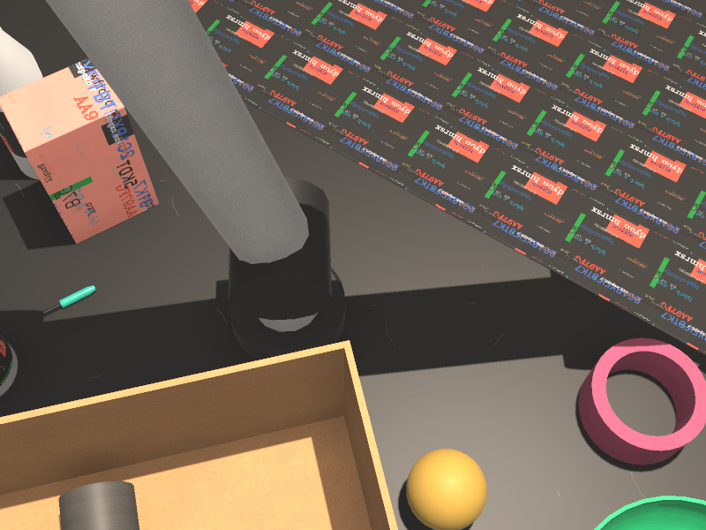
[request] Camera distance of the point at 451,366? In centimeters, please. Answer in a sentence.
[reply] The distance between the lens and the point at 451,366 is 82.2 centimeters.
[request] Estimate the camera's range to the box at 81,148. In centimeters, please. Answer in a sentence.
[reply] Judging by eye, the box at 81,148 is 76.4 centimeters from the camera.
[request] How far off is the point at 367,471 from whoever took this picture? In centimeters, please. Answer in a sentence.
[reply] In this image, the depth of the point at 367,471 is roughly 67.1 centimeters.
